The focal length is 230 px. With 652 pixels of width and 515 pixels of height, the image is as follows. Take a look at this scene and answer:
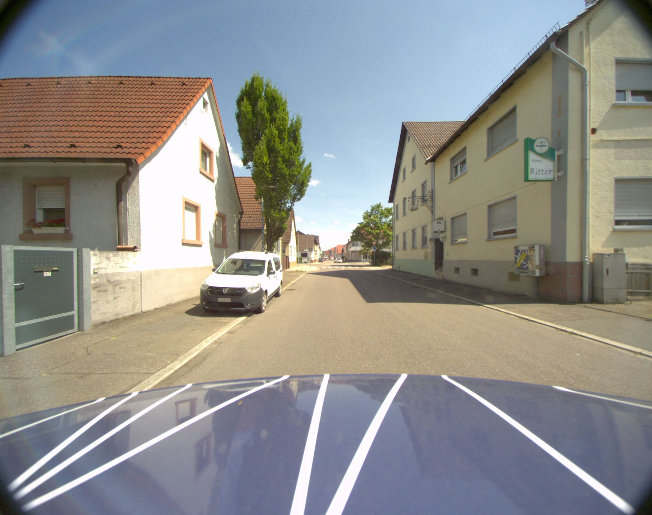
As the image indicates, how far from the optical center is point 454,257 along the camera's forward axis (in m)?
13.2

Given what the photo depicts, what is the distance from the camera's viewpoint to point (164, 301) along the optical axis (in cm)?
693

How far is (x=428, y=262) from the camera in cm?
1669

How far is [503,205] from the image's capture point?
9566 mm

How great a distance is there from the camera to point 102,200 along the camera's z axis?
19.5ft

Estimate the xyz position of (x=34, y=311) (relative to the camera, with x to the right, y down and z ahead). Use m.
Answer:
(-5.07, 0.89, 3.96)

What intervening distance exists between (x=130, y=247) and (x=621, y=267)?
13376 mm

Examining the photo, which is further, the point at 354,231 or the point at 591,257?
the point at 354,231

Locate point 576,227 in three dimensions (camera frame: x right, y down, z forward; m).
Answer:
(7.32, -0.96, 6.73)

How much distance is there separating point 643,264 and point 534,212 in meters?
2.99

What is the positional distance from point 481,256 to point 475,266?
2.12 feet

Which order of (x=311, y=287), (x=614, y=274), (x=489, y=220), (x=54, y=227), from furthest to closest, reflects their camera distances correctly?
(x=311, y=287) → (x=489, y=220) → (x=614, y=274) → (x=54, y=227)

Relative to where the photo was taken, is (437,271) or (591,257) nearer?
(591,257)

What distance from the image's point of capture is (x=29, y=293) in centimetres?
390

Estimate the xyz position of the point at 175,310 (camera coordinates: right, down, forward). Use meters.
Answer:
(-4.74, 1.59, 7.15)

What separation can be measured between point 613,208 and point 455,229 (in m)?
6.67

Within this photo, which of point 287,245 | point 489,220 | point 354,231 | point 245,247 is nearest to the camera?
point 489,220

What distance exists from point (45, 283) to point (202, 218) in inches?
214

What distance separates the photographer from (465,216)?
40.4 ft

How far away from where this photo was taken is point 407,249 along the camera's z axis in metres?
21.7

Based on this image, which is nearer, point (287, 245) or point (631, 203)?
point (631, 203)

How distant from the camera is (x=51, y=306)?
4.24 m

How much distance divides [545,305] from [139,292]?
11867 millimetres
